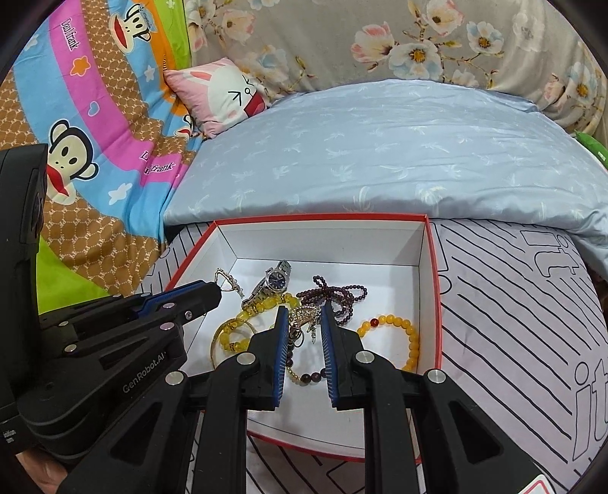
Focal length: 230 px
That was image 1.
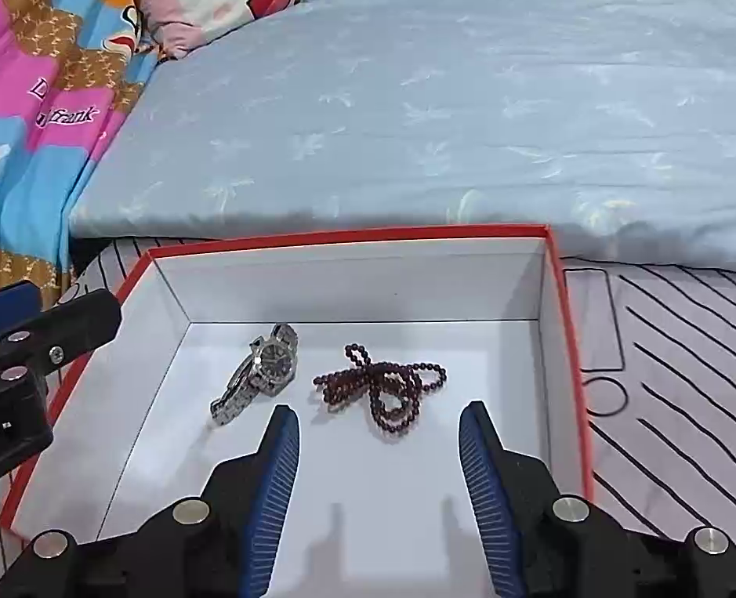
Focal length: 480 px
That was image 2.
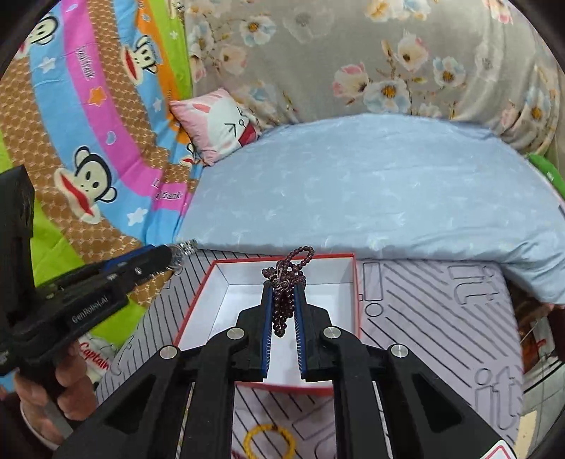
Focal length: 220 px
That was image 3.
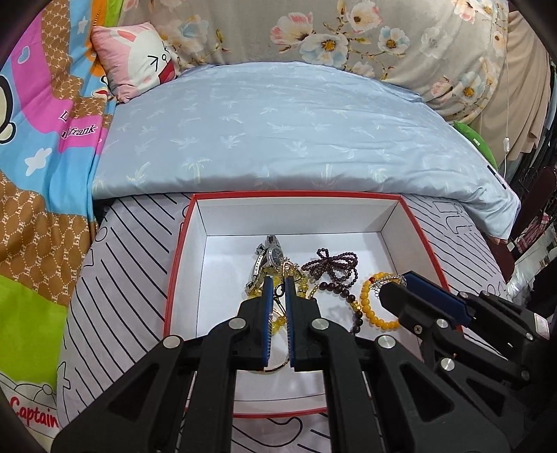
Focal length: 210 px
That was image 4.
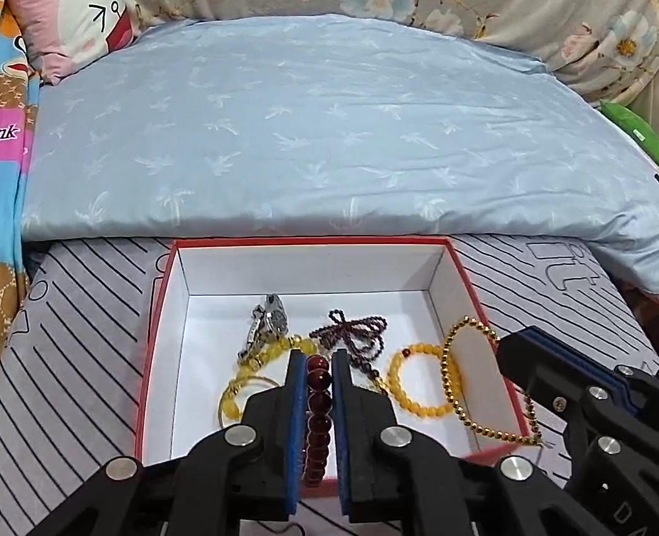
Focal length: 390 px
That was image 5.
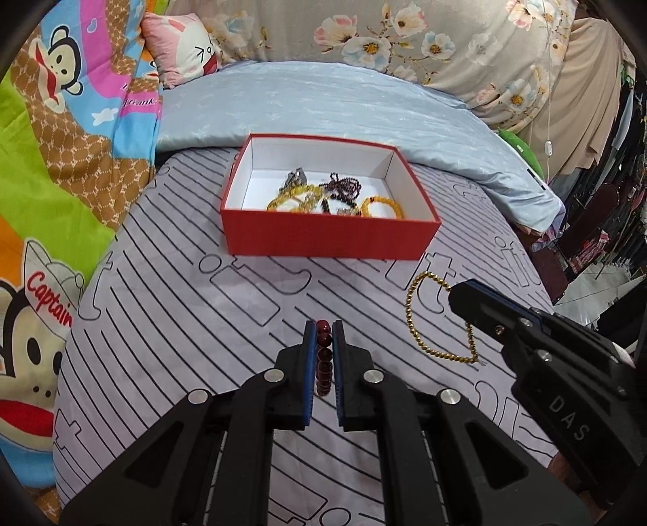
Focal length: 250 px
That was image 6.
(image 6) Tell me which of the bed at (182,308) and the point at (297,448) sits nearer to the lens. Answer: The point at (297,448).
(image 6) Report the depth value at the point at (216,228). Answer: ~10.9 inches.
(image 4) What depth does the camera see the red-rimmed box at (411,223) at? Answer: ~7.8 inches.
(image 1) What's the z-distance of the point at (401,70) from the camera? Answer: ~26.0 inches.
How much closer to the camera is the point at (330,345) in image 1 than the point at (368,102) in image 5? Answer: 19.5 inches.
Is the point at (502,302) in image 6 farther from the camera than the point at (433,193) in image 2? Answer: Nope.
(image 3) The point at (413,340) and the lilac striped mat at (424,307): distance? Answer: ~2.1 inches.
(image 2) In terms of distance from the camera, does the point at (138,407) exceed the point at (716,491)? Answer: Yep.
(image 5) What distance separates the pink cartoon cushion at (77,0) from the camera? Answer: ~21.2 inches.
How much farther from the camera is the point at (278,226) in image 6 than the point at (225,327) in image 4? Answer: 6.1 inches.
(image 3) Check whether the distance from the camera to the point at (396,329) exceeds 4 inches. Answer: Yep.
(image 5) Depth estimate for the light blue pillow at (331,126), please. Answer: ~19.9 inches.
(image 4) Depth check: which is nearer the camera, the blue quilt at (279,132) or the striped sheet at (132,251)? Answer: The striped sheet.
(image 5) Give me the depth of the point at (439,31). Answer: ~37.9 inches.
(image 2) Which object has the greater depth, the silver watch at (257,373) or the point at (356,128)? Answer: The point at (356,128).
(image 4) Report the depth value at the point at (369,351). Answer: ~2.6 inches.
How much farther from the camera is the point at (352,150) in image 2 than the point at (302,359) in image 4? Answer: 11.6 inches.
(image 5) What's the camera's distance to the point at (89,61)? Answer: ~25.0 inches.
